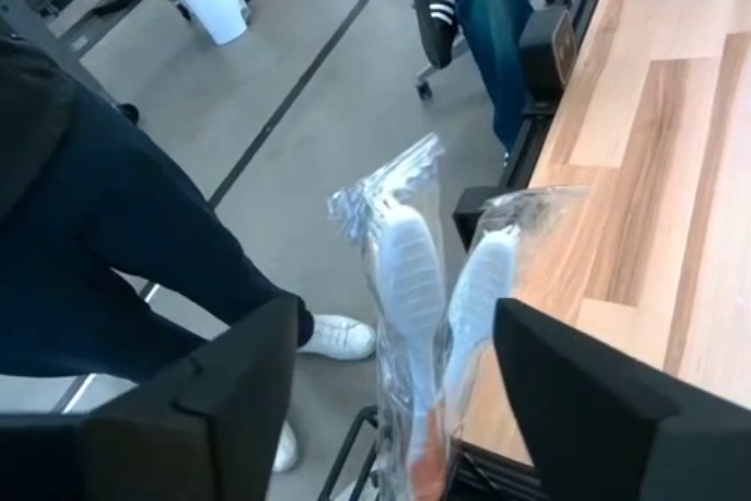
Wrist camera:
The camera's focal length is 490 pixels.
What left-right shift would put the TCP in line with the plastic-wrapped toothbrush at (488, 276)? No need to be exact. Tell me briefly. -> 1 in to the right or so.
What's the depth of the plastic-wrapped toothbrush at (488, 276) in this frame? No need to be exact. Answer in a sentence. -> It's 5 in away.
